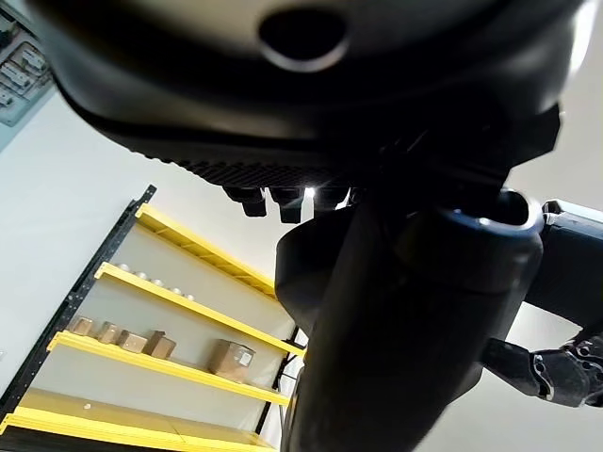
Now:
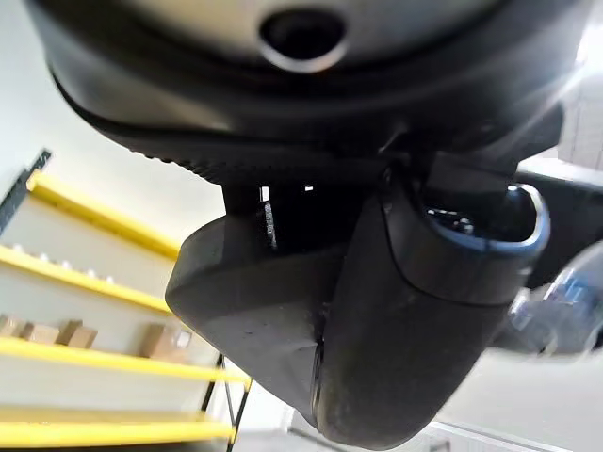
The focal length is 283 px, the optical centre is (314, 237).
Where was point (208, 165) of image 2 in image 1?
on the gripper
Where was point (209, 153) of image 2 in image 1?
on the gripper
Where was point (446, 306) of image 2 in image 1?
on the gripper
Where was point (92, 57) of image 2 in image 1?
on the gripper
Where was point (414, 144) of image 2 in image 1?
on the gripper
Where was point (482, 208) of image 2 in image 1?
on the gripper
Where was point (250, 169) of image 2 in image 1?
on the gripper
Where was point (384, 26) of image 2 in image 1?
on the gripper
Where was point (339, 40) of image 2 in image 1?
on the gripper
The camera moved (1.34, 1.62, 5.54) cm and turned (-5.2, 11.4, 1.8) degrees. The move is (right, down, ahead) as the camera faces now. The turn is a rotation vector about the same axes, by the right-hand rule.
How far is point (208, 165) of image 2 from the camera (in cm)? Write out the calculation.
In image 1: it moves with the camera, so can't triangulate
Depth by eye: about 6.7 cm
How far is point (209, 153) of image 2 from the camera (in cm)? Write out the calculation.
In image 1: it moves with the camera, so can't triangulate
Depth by eye: about 6.1 cm
